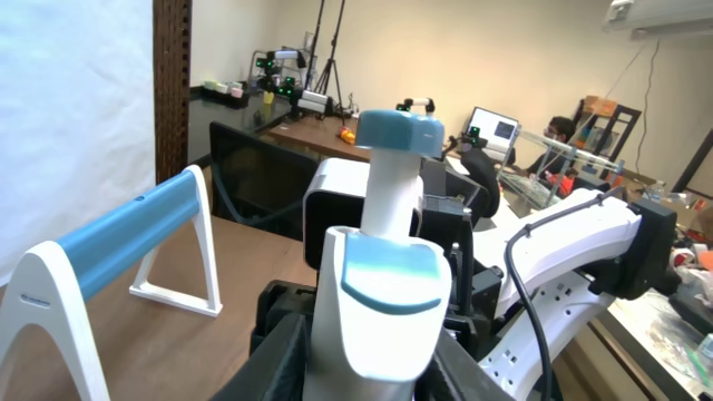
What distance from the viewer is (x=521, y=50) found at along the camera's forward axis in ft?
13.374

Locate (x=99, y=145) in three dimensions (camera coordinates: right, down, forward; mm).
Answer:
(-549, -124, 790)

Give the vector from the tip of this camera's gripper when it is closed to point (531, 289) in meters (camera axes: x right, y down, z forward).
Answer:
(0.171, 0.046, 0.240)

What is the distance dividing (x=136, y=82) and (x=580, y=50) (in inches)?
183.46

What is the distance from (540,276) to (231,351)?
20.41 inches

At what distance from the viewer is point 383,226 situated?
0.275 feet

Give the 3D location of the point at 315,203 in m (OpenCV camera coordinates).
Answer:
(-0.013, 0.001, 0.142)

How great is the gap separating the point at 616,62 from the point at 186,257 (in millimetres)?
4979

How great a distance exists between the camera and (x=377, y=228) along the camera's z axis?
84mm

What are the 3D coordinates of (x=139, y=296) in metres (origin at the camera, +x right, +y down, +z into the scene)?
(-0.398, 0.182, 0.685)

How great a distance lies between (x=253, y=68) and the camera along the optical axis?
343.9cm

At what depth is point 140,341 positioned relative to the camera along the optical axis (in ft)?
1.957

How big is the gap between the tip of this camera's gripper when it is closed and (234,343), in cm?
62.5

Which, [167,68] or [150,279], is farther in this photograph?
[167,68]

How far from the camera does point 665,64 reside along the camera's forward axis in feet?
12.997

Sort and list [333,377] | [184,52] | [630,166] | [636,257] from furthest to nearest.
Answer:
[630,166] → [184,52] → [636,257] → [333,377]

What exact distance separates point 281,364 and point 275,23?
4.489 meters

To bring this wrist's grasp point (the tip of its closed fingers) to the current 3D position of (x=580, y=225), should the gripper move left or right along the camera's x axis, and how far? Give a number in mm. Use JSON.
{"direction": "right", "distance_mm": 229}

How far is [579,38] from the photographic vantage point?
3.992 metres

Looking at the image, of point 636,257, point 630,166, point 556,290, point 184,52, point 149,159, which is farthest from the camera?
point 630,166

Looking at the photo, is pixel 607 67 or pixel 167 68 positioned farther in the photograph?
pixel 607 67

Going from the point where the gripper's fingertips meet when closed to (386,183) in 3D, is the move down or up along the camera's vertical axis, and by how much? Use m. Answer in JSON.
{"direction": "up", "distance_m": 0.040}

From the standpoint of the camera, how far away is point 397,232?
0.084m

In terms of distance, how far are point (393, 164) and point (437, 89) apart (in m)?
4.534

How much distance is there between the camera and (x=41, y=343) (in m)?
0.546

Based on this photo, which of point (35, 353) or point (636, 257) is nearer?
point (636, 257)

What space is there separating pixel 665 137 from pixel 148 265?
5484mm
